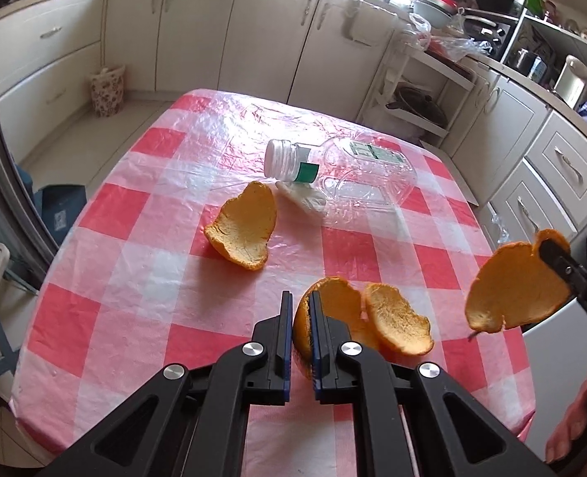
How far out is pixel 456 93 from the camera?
0.876m

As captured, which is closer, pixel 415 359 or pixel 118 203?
pixel 415 359

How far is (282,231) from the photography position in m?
0.222

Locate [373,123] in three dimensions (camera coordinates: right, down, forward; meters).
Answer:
(0.361, -0.519, 1.026)

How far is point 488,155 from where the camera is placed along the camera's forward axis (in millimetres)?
723

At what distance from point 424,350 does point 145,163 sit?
0.306m

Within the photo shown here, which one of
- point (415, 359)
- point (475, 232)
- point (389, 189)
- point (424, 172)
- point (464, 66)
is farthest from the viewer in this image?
point (464, 66)

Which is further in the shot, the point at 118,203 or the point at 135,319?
the point at 118,203

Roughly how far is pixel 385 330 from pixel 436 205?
0.250 metres

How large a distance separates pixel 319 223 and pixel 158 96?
1.380 metres

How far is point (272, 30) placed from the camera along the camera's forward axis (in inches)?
33.83

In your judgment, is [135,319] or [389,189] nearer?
[135,319]

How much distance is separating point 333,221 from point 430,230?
13.6cm

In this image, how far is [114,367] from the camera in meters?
0.114

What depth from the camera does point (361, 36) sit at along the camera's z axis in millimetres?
787

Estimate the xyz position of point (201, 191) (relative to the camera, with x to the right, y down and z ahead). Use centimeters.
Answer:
(-8.6, -4.4, 22.5)

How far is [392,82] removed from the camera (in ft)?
2.915

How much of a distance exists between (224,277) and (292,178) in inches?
4.47

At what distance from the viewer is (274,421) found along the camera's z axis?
4.90 inches

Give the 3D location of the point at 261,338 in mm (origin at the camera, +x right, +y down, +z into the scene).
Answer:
(-11, 35, 86)

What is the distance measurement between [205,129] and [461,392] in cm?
34.0

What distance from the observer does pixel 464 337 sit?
0.194 metres

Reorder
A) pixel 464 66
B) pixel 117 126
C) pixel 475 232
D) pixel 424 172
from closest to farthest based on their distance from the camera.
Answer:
1. pixel 475 232
2. pixel 424 172
3. pixel 464 66
4. pixel 117 126
